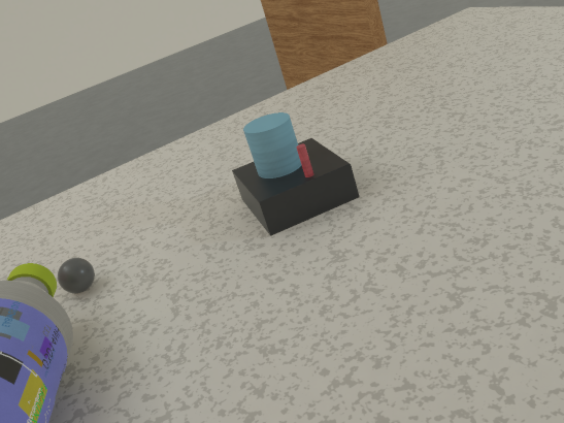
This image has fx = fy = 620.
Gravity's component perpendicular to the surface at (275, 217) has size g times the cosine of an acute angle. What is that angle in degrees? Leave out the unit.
90
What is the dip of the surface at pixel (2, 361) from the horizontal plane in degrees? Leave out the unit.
50
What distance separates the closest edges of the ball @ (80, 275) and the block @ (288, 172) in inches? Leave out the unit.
4.8
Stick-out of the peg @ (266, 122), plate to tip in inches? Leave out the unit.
1.5
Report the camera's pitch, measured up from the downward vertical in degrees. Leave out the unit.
64
